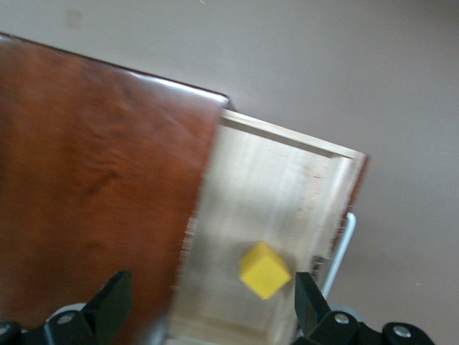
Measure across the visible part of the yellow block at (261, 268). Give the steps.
Actual size ≈ 6.8 cm
Endpoints: (246, 254), (280, 287)
Size in the image = √((280 - 246)² + (287 - 254)²) = 47 px
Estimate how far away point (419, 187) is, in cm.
50.5
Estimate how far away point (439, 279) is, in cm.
53.1
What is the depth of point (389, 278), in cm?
53.5
